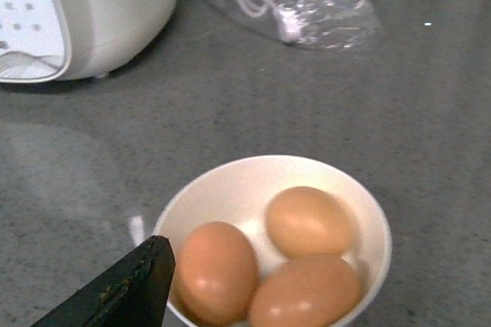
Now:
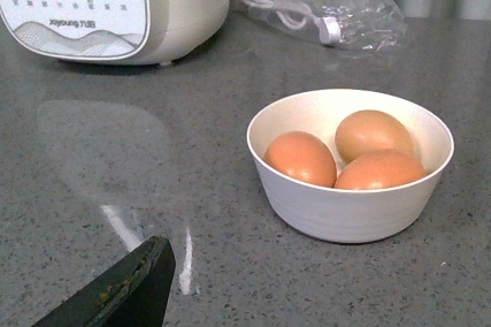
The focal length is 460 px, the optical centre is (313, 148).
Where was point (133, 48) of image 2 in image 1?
[56, 71]
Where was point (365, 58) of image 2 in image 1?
[328, 57]
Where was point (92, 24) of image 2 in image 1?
[3, 45]
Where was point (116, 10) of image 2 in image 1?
[28, 31]
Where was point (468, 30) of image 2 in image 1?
[450, 14]
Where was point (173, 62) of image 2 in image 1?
[110, 73]
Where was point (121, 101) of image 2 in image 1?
[44, 136]
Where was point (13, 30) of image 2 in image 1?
out of view
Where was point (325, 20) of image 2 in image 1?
[284, 15]
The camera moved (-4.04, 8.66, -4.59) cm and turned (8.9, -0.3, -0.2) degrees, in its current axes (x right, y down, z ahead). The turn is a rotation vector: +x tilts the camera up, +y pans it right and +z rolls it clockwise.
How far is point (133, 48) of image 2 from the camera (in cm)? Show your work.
In image 1: (56, 71)
Lens distortion: small
Corrected for the turn = (56, 71) rotated by (-8.9, 0.3, 0.2) degrees = (63, 142)
Shift in y = 142 - 48 = 94 px
Pixels from centre = 142 - 148 = -6 px
Depth = (focal length * move down - pixels from centre * move ahead) / shift = (460 * 8.66 - (-6) * (-4.59)) / 94 = (3983.6 - 27.54) / 94 = 3956.06 / 94 = 42.1 cm
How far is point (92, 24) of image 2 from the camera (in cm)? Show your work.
In image 1: (3, 45)
Lens distortion: small
Corrected for the turn = (3, 45) rotated by (-8.9, 0.3, 0.2) degrees = (14, 117)
Shift in y = 117 - 24 = 93 px
Pixels from centre = 117 - 148 = -31 px
Depth = (focal length * move down - pixels from centre * move ahead) / shift = (460 * 8.66 - (-31) * (-4.59)) / 93 = (3983.6 - 142.29) / 93 = 3841.31 / 93 = 41.3 cm
